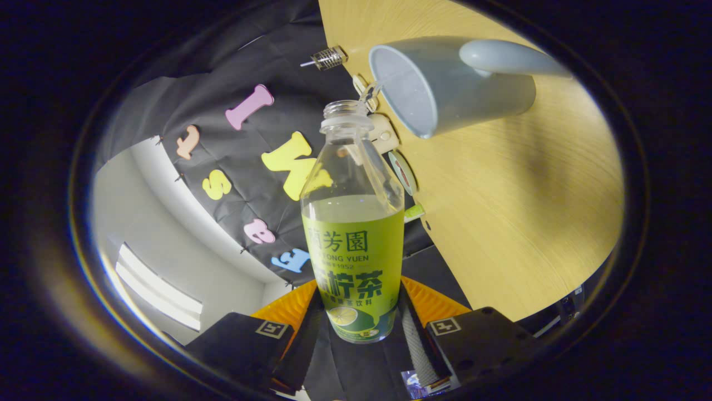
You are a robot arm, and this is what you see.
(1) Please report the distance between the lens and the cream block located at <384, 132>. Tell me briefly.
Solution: Maybe 47.4cm.
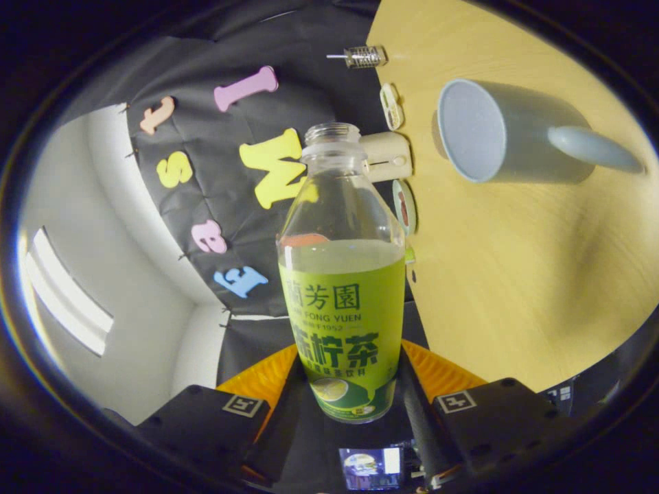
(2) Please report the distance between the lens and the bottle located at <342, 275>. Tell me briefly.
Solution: Maybe 8.3cm.
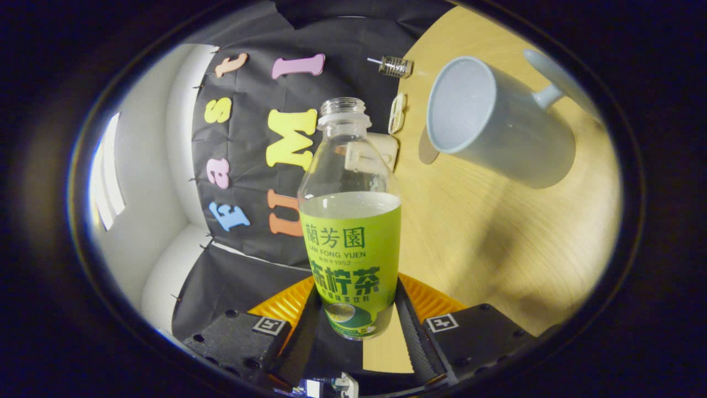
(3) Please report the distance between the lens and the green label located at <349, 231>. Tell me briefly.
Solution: Maybe 8.4cm.
